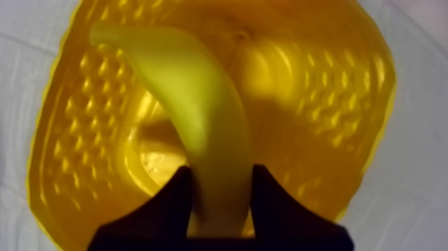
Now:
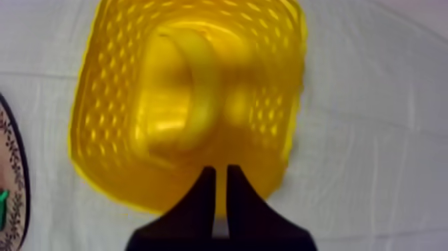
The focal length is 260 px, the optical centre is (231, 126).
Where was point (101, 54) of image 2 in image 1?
[83, 60]
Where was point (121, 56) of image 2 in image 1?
[117, 56]
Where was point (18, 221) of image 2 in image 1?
out of view
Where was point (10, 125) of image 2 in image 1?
out of view
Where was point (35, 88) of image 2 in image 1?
[14, 58]
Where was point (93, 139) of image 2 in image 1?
[65, 170]
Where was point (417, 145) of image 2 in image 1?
[432, 219]
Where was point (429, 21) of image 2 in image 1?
out of view
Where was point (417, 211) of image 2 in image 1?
out of view
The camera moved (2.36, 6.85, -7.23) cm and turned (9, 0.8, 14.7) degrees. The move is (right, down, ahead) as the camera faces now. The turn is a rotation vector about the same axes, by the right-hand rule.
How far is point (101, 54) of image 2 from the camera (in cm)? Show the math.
Match in image 1: (83, 60)
Lens distortion: too large to triangulate
Estimated depth ~ 20.1 cm
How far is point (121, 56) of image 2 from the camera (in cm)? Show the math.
Match in image 1: (117, 56)
Lens distortion: too large to triangulate
Estimated depth ~ 23.4 cm
